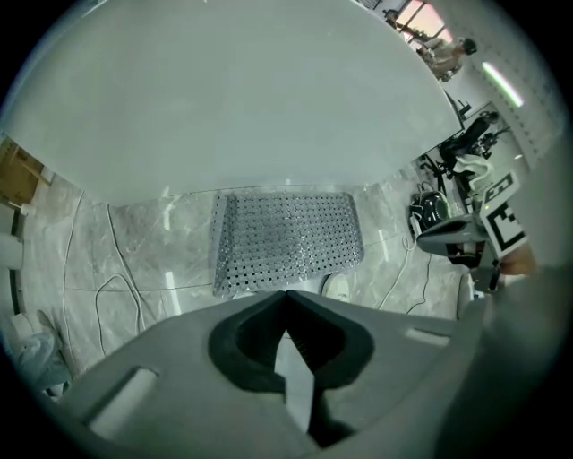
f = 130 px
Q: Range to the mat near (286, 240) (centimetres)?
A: 50
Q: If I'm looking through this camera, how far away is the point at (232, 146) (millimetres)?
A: 308
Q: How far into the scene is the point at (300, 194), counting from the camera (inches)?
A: 22
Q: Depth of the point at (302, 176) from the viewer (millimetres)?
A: 522
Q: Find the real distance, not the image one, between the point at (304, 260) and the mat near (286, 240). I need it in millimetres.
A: 103
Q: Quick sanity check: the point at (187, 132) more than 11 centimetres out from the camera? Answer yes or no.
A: Yes
